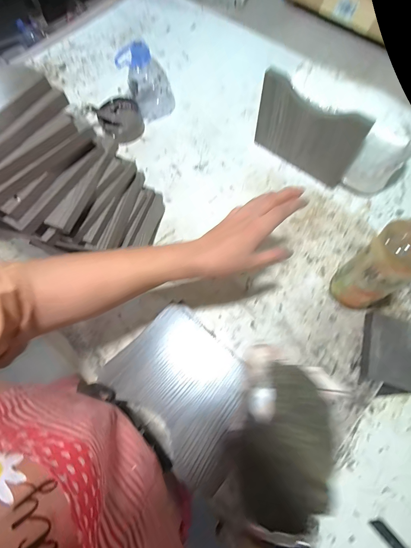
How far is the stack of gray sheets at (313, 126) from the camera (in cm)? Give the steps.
Endpoints: (259, 103), (358, 154)
True span ≈ 20.0 cm
Apparent span = √((358 − 259)² + (154 − 103)²) = 111 px
Focal length ≈ 260 px
Distance = focal length × true span / apparent span = 260 × 20.0 / 111 = 46.8 cm
